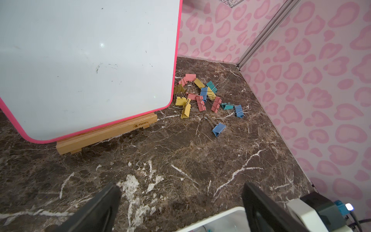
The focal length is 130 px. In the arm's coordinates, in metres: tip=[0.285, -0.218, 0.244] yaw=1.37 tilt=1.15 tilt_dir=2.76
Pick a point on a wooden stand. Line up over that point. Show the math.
Wooden stand: pixel (104, 135)
Spot straight below the gripper: (140, 208)
Offset right in the picture: about -0.097 m
Offset up in the picture: about 0.109 m
Picture right, in the arm's axes = (cos(yaw), sin(yaw)) = (cos(1.37), sin(1.37)) = (0.199, 0.980)
Picture up, in the arm's axes = (-sin(yaw), cos(yaw)) = (-0.980, 0.199)
Move = offset right * picture right + offset up * picture up = -0.097 * (0.199, 0.980) + 0.109 * (-0.980, 0.199) = (-0.126, -0.073) m
New position = tip + move = (0.285, -0.218) + (-0.126, -0.073) = (0.159, -0.291) m
Distance to move = sqrt((-0.126)^2 + (-0.073)^2) = 0.146 m
Lined up to begin with (within 0.02 m)? 0.146 >= 0.02, so no
